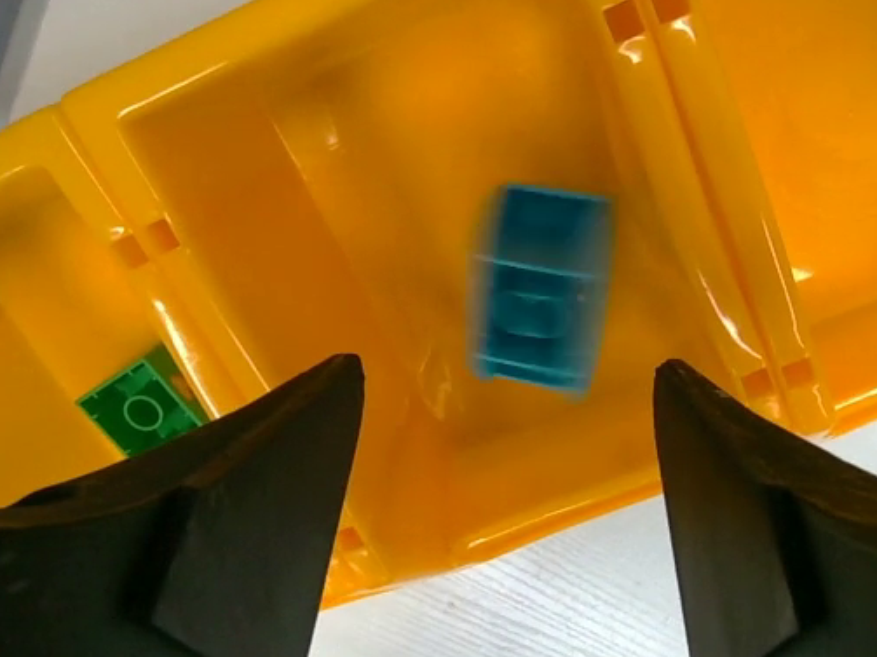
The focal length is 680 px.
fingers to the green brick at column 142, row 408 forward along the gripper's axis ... 4 centimeters
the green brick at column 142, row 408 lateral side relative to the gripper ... left
